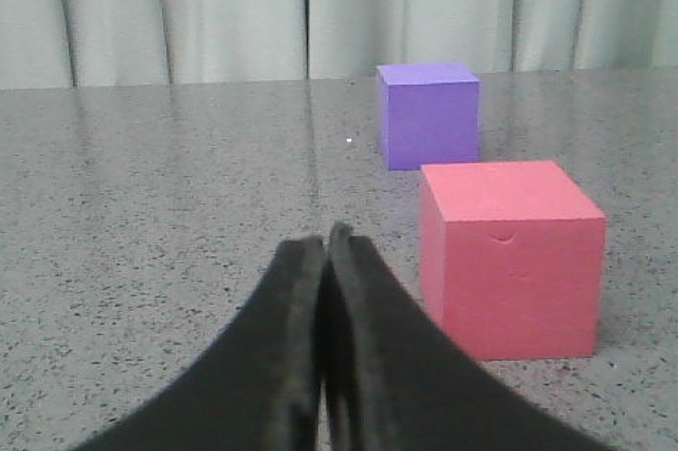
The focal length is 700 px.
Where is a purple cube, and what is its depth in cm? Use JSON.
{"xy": [429, 99], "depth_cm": 45.9}
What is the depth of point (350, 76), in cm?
73.2
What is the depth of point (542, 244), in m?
0.260
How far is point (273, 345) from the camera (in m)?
0.082
